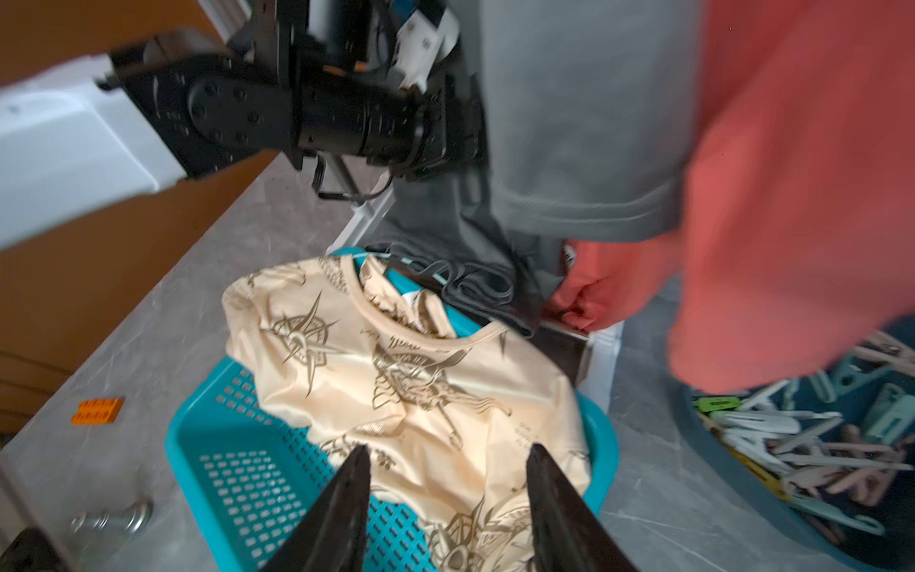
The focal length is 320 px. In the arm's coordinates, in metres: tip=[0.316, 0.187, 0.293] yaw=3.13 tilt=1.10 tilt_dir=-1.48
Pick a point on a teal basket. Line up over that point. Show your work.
Teal basket: at (252, 473)
Where the gripper would land: (500, 502)
Error right in the picture ~ -0.255 m
Error up in the picture ~ 0.025 m
Picture right, in the arm's axes = (cos(yaw), sin(yaw)) = (cos(3.13), sin(3.13)) = (-1.000, 0.012)
Picture up, in the arm's axes = (-sin(yaw), cos(yaw)) = (-0.012, -1.000)
Move = error right * picture right + error up * picture up = -0.255 * (-1.000, 0.012) + 0.025 * (-0.012, -1.000) = (0.255, -0.028) m
Goal = tip + move = (0.316, 0.187) + (0.255, -0.028) = (0.571, 0.159) m
Distance to move = sqrt(0.255**2 + (-0.028)**2) = 0.257 m
Already lined up (within 0.02 m)? 0.257 >= 0.02, so no
